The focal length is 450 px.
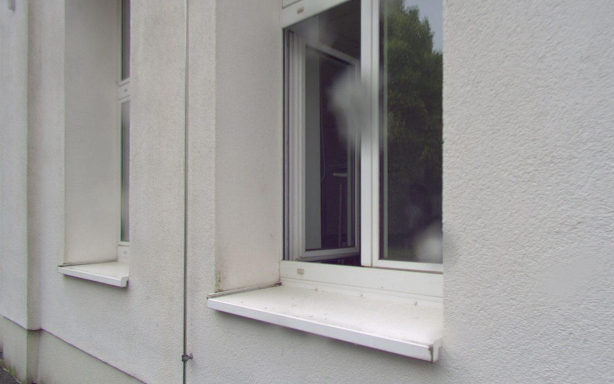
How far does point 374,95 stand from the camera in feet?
6.46

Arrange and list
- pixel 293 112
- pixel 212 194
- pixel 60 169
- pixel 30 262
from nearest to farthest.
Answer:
1. pixel 212 194
2. pixel 293 112
3. pixel 60 169
4. pixel 30 262

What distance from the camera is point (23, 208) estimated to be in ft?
12.7

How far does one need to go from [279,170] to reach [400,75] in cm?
75

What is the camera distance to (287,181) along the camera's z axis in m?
2.30

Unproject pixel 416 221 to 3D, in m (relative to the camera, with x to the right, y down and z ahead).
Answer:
(0.44, 0.12, 1.79)

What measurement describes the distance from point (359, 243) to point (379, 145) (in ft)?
3.27

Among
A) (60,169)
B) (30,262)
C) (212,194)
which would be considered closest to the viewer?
(212,194)

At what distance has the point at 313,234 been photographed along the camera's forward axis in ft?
7.91

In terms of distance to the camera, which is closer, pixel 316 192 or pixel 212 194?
pixel 212 194

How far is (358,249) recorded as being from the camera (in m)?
2.82

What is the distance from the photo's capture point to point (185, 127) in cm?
231

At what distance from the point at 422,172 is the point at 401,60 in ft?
1.48

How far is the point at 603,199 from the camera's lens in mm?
1050

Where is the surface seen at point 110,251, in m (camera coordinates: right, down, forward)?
(-1.60, 0.47, 3.69)

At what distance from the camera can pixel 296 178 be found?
2.31 metres

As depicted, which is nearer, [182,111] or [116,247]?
[182,111]

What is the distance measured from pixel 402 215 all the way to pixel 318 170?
0.74m

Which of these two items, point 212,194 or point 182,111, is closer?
point 212,194

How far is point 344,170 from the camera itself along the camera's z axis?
108 inches

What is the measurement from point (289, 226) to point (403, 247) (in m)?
1.73

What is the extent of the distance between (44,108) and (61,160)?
63 cm

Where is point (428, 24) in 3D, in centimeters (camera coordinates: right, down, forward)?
(34, -45, 126)
